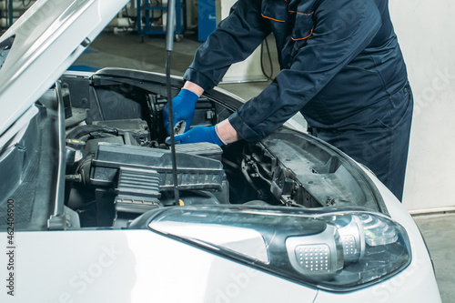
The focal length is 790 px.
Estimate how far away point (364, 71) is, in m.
2.77
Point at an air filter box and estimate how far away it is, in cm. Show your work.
Location: (158, 164)
Opposite edges: (92, 160), (224, 175)
Size in the image = sqrt((224 - 92)^2 + (175 - 160)^2) = 133 px
True size ≈ 38.5 cm
Depth = focal length * true size / size in the image = 790 * 38.5 / 133 = 228.7 cm
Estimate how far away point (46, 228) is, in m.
1.88
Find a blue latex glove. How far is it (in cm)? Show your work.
Location: (199, 136)
Opposite edges: (175, 136), (217, 136)
Size in the image = 217 - 175 = 42 px
True size ≈ 14.7 cm
Depth = focal length * true size / size in the image = 790 * 14.7 / 42 = 276.5 cm
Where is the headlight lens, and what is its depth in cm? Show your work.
Location: (296, 242)
Opposite edges: (150, 222), (409, 257)
Size in the image = sqrt((409 - 150)^2 + (257 - 222)^2) = 261 px
True size ≈ 63.6 cm
Depth = focal length * true size / size in the image = 790 * 63.6 / 261 = 192.5 cm
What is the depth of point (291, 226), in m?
1.94
